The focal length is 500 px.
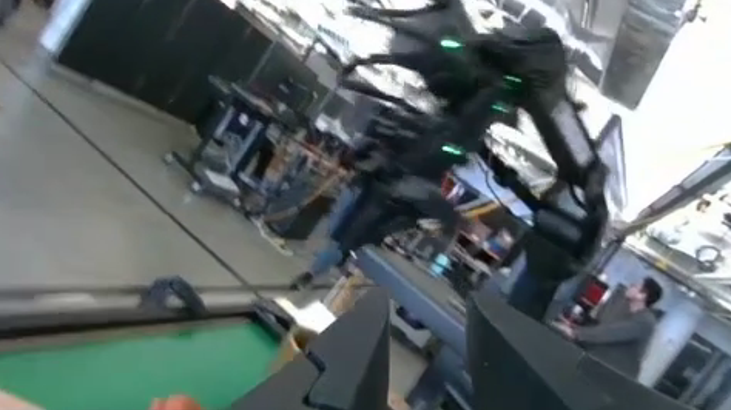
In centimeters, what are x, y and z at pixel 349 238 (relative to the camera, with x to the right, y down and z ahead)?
(-1.5, 3.2, 48.4)

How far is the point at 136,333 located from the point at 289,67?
4.15m

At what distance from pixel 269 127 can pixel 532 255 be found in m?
4.06

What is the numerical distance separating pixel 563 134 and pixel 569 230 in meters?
0.14

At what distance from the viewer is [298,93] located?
450.3 centimetres

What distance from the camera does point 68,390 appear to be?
18.67 inches

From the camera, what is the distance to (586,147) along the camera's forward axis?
51.4cm

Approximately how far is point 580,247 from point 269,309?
54.7cm

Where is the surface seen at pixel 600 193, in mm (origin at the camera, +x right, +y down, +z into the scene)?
(267, -13, 557)

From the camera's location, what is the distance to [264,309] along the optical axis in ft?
2.91

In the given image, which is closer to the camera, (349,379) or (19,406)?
(349,379)

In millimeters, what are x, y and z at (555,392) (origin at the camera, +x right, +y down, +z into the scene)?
(24, 24, 62)

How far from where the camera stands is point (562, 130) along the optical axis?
48.3cm

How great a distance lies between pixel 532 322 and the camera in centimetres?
8.5

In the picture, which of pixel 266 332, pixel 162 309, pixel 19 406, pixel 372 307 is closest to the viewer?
pixel 372 307

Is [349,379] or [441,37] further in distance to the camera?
[441,37]

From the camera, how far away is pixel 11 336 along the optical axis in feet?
1.57

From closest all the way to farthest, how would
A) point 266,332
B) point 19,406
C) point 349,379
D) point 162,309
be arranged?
point 349,379, point 19,406, point 162,309, point 266,332

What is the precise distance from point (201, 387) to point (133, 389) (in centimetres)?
9.3

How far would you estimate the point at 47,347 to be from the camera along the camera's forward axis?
0.50m

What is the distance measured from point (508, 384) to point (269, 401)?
0.04 m

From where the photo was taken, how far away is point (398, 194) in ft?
1.47

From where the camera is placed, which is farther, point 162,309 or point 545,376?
point 162,309
